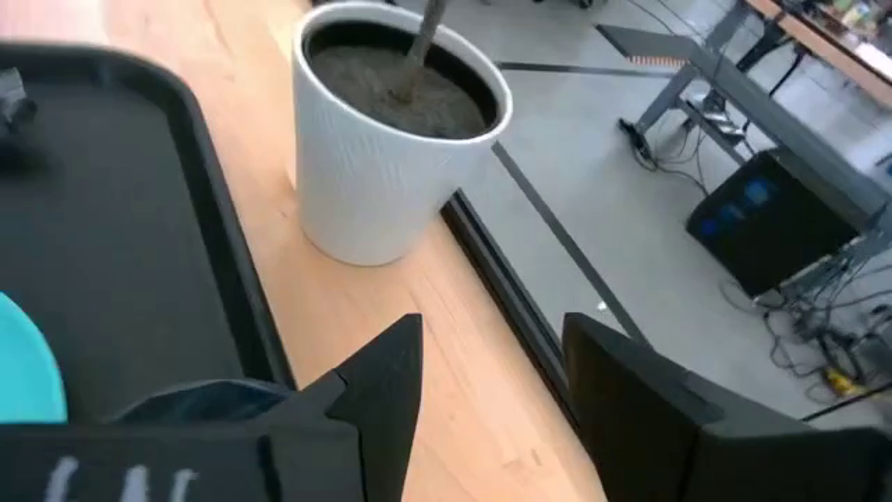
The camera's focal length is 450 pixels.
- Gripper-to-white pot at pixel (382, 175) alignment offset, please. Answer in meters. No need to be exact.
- 0.05 m left and 0.01 m up to line up with the white pot at pixel (382, 175).
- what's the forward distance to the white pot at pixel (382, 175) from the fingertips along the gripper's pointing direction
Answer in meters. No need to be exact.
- 0.14 m.
